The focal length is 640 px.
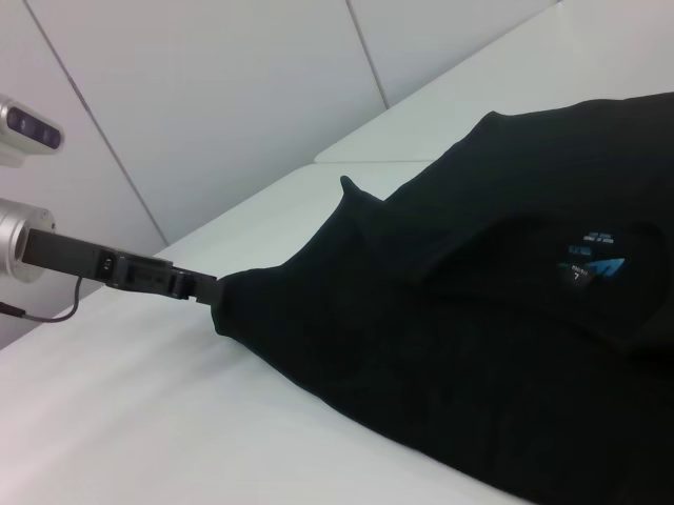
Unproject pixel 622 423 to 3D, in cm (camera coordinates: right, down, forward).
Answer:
(11.6, 7.0, 26.7)

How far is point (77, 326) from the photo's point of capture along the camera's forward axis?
2.170 ft

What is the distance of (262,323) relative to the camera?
1.569ft

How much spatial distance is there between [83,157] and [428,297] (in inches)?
22.64

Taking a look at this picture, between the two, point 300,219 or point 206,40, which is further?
point 206,40

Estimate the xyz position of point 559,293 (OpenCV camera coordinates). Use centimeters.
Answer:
(12.3, 2.2, 36.6)

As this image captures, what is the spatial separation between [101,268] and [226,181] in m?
0.488

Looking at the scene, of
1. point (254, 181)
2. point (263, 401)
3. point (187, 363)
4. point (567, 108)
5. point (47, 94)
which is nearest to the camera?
point (263, 401)

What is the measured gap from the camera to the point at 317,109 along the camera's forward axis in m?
0.935

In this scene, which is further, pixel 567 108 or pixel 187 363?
pixel 567 108

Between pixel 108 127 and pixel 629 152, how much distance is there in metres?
0.622

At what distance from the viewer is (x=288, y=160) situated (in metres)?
0.932

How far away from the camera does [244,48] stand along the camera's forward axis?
2.864 feet

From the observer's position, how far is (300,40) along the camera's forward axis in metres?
0.904

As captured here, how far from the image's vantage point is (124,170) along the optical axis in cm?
84.3

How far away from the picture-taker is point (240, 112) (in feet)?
2.915

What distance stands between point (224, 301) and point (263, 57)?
1.630ft

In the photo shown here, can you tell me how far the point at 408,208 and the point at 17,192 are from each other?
1.688 feet

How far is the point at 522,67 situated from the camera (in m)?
0.836

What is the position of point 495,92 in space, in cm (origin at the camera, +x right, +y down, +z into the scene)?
(18.8, -20.1, 79.4)

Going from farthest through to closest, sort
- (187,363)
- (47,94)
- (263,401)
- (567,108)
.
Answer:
(47,94) → (567,108) → (187,363) → (263,401)

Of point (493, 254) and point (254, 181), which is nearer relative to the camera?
point (493, 254)

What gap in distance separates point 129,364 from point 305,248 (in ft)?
0.574
